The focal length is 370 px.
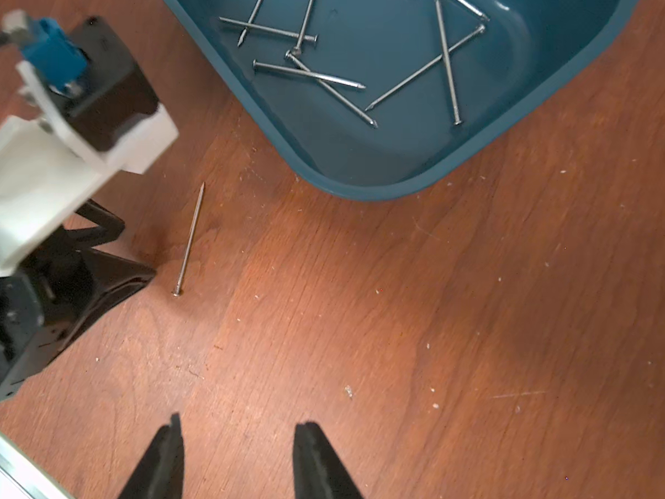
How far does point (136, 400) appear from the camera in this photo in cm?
23.3

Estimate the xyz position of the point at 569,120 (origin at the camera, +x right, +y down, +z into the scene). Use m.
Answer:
(0.123, -0.066, 0.237)

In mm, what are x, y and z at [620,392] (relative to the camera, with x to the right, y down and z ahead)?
(138, 66, 228)

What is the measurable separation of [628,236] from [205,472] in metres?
0.267

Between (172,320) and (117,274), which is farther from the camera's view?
(172,320)

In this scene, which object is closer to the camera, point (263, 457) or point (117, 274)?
point (117, 274)

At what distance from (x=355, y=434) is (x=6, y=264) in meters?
0.200

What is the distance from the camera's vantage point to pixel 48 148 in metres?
0.122

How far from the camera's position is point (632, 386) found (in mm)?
228

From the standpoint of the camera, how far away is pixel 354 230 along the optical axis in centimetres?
23.6

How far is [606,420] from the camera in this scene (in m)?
0.228

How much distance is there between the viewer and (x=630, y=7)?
169mm

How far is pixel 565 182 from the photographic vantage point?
0.235m

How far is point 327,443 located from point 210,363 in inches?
6.49

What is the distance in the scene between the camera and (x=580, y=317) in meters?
0.231

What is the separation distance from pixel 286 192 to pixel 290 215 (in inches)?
0.55

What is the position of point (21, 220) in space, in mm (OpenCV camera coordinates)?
(-121, -10, 121)

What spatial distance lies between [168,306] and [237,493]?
0.117m

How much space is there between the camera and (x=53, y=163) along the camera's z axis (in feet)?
0.405

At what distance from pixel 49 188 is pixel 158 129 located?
0.163ft

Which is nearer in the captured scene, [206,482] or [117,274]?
[117,274]
